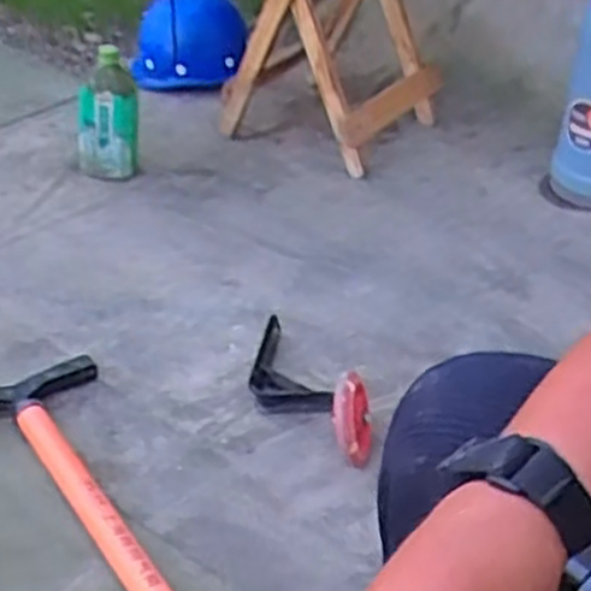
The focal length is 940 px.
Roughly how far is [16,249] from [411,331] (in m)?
0.594

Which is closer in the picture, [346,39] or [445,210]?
[445,210]

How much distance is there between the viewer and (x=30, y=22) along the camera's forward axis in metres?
1.992

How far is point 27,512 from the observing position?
1.025 m

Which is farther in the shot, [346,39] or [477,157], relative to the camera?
[346,39]

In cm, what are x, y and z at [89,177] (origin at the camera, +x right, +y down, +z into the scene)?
(-34.6, -19.7, 161.5)

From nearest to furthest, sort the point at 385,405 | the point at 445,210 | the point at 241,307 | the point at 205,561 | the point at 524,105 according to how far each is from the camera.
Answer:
the point at 205,561
the point at 385,405
the point at 241,307
the point at 445,210
the point at 524,105

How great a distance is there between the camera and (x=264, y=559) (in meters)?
0.978

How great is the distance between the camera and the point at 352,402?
1.022m

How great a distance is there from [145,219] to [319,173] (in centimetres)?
30.3

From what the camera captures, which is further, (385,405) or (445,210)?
(445,210)

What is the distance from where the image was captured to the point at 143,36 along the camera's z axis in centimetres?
177.8

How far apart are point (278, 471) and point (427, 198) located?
62.7 centimetres

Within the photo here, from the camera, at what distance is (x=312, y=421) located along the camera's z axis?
1.130 m

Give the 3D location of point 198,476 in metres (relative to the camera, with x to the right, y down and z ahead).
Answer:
(-0.111, 0.205, 1.066)

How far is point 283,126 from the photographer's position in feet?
5.733

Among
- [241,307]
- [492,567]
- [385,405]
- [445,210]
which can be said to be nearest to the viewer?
[492,567]

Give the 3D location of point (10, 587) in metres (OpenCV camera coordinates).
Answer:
(-0.285, 0.293, 0.940)

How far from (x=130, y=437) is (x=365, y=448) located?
27.7 cm

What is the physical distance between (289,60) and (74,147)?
39.8cm

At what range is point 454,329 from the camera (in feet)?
4.291

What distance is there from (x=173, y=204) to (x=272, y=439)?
22.84 inches

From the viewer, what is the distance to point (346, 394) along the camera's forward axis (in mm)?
1022
